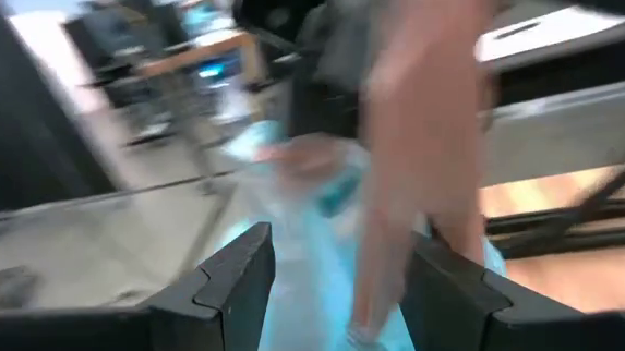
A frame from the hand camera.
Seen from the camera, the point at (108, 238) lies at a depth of 2.6m.
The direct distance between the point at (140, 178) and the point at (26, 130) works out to 1.0m.
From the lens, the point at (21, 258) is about 2.7m away.
